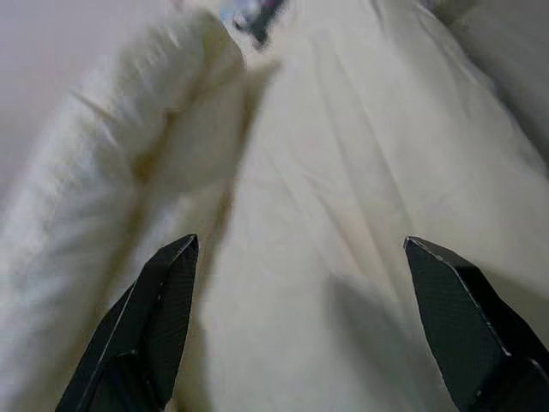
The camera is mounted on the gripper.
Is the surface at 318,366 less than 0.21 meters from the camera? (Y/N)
Y
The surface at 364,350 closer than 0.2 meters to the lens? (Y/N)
Y
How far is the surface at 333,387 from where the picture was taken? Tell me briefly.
The surface at 333,387 lies at roughly 0.135 meters from the camera.
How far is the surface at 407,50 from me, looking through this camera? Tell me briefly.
The depth of the surface at 407,50 is 0.186 meters.
